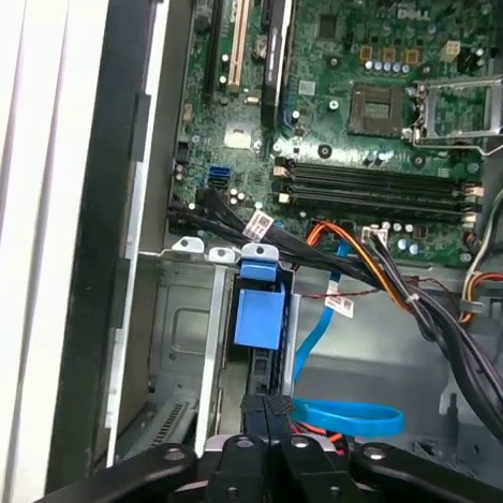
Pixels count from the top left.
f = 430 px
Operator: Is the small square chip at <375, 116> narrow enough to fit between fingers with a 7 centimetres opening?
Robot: Yes.
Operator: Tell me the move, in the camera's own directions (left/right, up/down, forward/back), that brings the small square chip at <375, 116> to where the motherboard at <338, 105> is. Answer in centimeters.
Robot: 3.0 centimetres left, 1.0 centimetres up, 0.3 centimetres forward.
